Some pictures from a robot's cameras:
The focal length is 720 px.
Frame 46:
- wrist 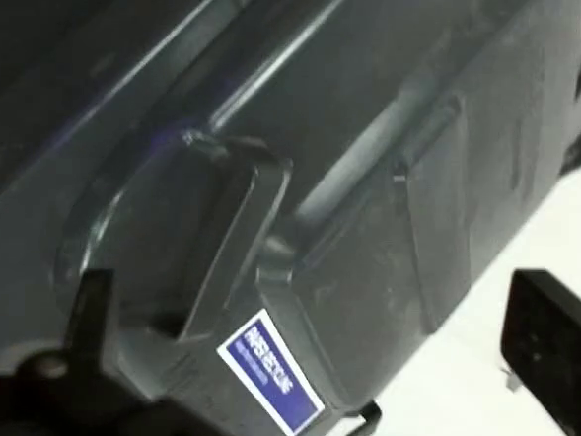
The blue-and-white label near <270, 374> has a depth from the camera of 44.0 centimeters.
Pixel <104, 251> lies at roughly 30.2 centimeters from the camera.
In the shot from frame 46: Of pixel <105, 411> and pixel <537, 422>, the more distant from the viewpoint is pixel <537, 422>.
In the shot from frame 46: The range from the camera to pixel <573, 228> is 145.0 centimeters.
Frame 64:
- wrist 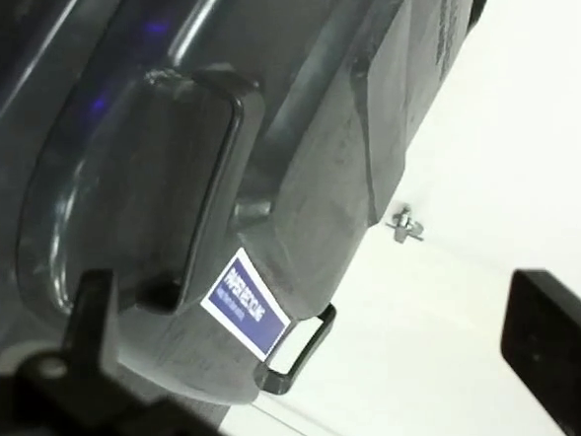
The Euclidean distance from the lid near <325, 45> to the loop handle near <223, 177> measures 9.7 centimeters.
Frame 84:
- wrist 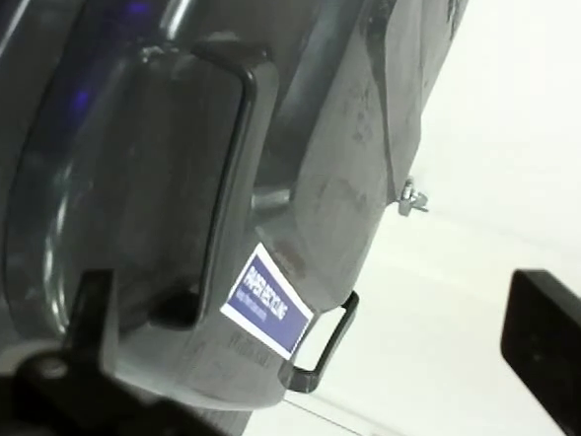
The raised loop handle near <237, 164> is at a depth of 22.0 centimeters.
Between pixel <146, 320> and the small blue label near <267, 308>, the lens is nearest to pixel <146, 320>.
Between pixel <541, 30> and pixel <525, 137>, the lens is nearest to pixel <541, 30>.
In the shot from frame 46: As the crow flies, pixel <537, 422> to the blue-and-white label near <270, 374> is 202.2 centimeters.
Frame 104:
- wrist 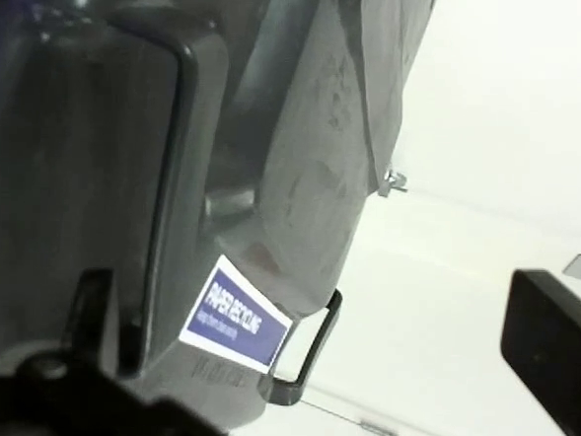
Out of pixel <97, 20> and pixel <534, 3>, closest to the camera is pixel <97, 20>.
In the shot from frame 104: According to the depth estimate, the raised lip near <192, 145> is 16.9 centimeters from the camera.
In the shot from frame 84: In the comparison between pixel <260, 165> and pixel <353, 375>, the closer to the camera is pixel <260, 165>.
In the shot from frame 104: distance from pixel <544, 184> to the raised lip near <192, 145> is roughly 176.7 centimeters
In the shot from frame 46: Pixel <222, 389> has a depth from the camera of 41.1 centimeters.
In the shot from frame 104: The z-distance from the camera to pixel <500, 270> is 255.4 centimeters.
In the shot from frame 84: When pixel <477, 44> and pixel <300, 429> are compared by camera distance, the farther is pixel <300, 429>.
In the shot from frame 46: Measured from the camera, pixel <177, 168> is 30.5 centimeters away.
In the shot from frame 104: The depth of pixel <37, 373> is 10.7 centimeters.
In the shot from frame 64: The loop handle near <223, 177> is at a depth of 26.1 centimeters.
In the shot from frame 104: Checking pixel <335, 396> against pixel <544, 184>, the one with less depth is pixel <544, 184>.
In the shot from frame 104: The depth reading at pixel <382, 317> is 272.2 centimeters.
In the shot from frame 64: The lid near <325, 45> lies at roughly 32.5 centimeters from the camera.
